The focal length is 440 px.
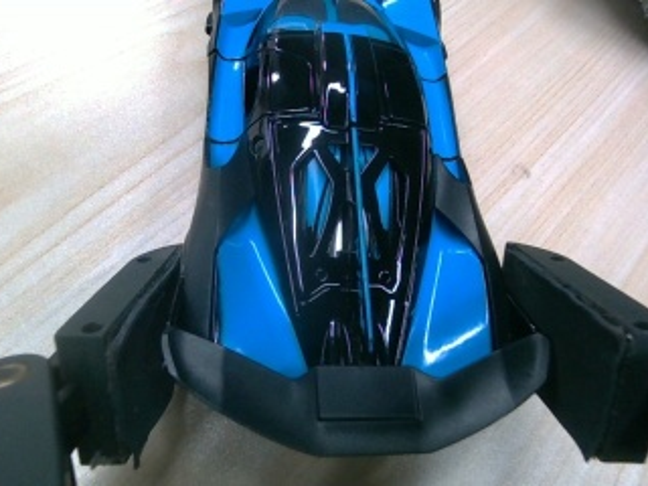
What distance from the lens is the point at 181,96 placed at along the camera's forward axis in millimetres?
130

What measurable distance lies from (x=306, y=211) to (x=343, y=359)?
2.6cm

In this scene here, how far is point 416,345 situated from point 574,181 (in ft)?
0.335

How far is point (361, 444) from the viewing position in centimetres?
6.2

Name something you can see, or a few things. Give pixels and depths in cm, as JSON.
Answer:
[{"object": "toy car", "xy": [343, 203], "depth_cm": 8.0}]

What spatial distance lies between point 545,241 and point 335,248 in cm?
8.4

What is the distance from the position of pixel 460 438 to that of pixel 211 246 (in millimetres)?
51

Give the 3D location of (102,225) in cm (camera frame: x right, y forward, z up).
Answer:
(-5.7, 10.9, 0.4)

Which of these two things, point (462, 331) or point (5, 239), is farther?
point (5, 239)

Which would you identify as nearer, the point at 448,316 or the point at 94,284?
the point at 448,316

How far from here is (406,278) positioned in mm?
78

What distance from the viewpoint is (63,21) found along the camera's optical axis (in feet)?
0.437

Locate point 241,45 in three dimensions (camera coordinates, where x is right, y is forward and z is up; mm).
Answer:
(-18, 96, 44)

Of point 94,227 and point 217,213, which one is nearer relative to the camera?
point 217,213

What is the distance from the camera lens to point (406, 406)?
2.55 inches

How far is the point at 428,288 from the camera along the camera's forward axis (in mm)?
79

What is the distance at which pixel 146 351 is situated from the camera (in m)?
0.069

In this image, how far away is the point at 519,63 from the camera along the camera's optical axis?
0.164m
